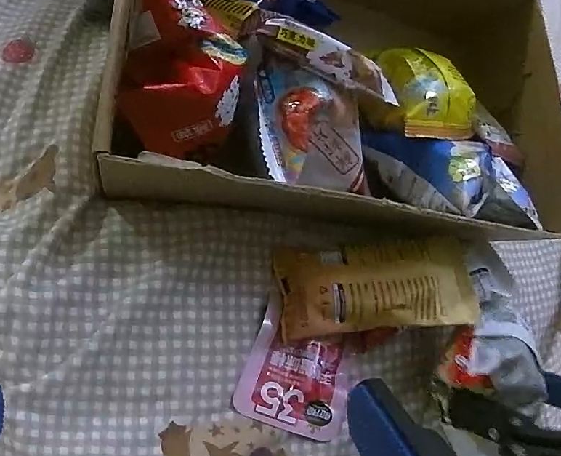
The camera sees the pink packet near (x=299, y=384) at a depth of 22.0 centimeters.
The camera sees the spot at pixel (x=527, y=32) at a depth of 27.7 centimeters.
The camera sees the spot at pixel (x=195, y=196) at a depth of 21.0 centimeters.
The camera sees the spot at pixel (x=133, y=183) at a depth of 19.0 centimeters.
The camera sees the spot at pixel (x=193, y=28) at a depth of 18.0 centimeters.
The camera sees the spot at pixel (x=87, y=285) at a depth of 19.4 centimeters.
